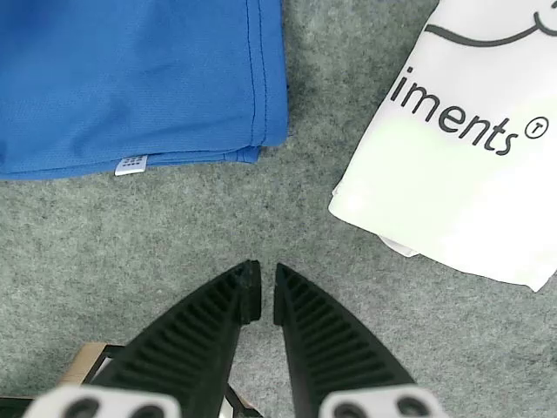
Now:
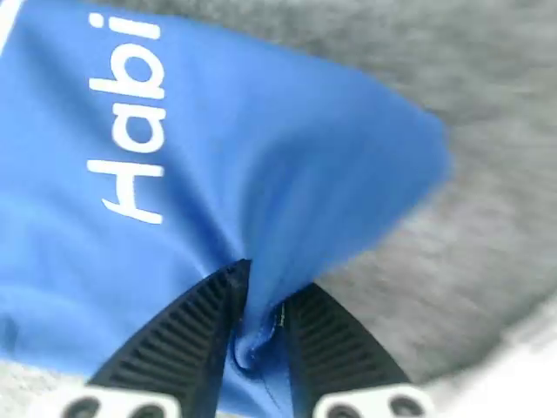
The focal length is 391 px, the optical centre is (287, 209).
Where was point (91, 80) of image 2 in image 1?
out of view
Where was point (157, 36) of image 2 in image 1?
out of view
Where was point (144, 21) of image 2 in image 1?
out of view
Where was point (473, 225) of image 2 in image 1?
[329, 18]
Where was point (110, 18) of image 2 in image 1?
out of view
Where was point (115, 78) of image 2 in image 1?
out of view
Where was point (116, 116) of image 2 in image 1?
out of view
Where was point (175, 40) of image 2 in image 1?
out of view
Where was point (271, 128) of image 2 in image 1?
out of view
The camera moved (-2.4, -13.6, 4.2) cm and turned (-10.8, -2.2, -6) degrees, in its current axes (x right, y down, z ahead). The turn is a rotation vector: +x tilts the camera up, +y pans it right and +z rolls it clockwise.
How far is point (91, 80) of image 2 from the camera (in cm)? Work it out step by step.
In image 1: out of view, so can't triangulate
Depth by eye: about 10.8 cm
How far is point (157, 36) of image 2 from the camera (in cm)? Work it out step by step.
In image 1: out of view, so can't triangulate
Depth by eye: about 10.2 cm
